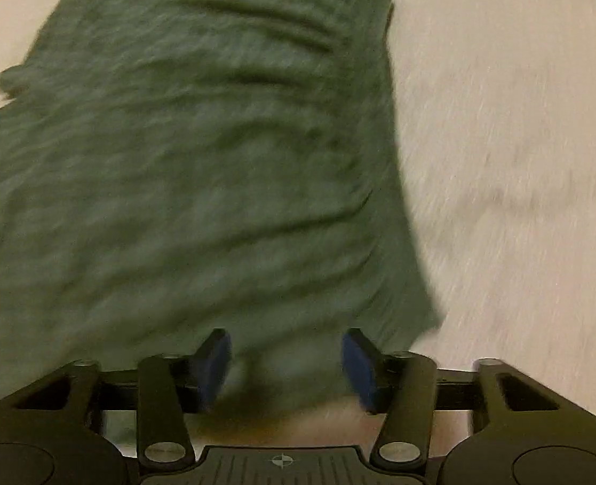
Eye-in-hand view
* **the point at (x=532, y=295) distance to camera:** 21.8 cm
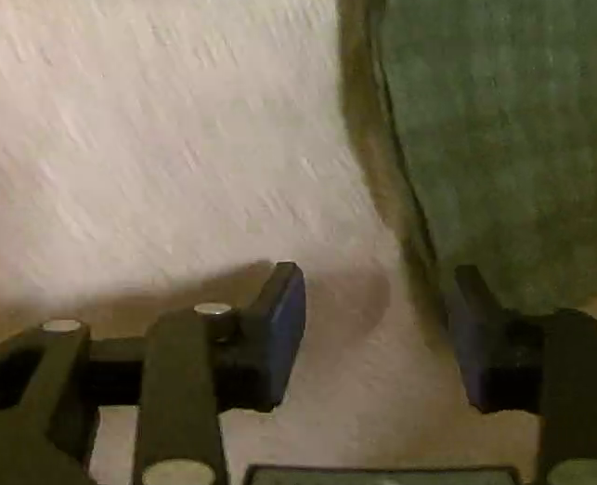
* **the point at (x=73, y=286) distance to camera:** 13.5 cm
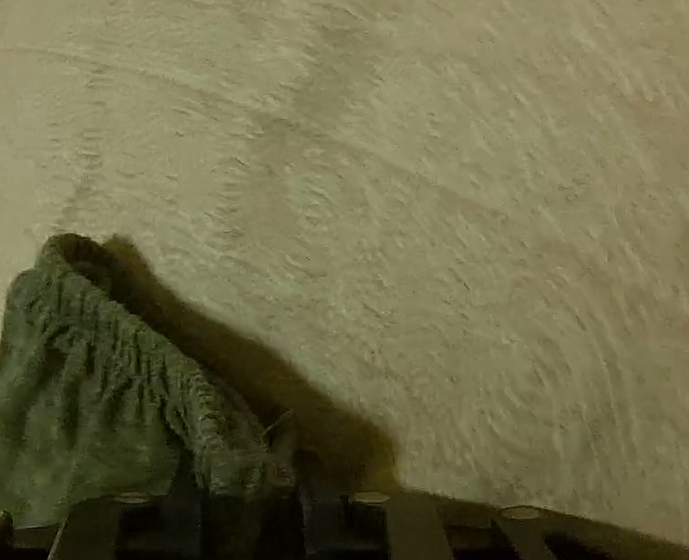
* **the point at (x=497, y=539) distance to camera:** 8.8 cm
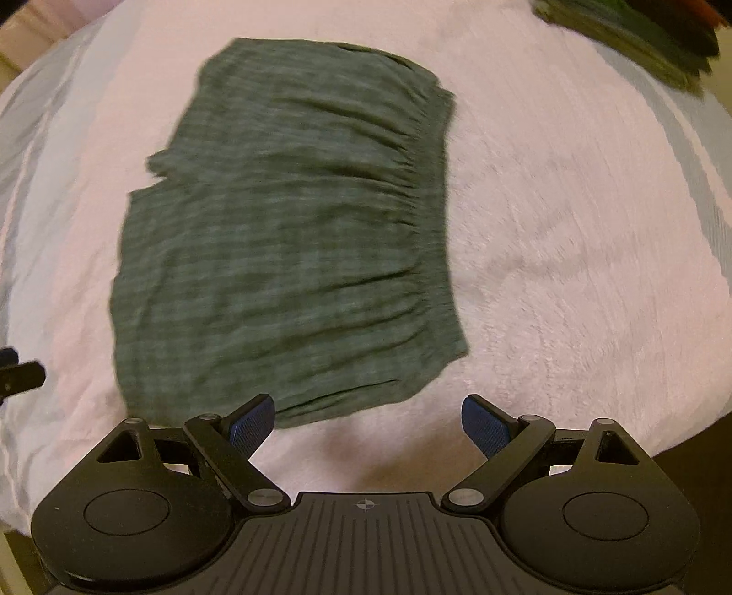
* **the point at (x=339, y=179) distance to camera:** 29.1 cm
